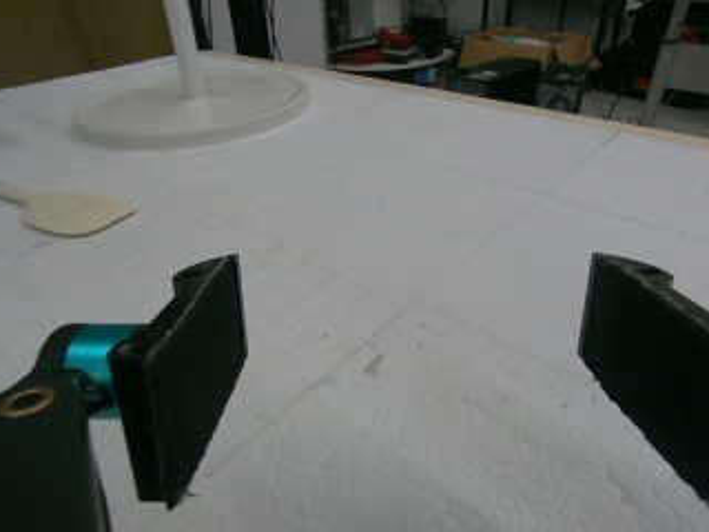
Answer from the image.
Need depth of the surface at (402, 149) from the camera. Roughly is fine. 34 cm
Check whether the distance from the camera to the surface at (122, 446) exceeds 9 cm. yes
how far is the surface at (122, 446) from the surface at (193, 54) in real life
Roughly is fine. 38 cm
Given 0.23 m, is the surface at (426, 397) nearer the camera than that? yes
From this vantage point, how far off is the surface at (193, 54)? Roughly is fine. 43 cm
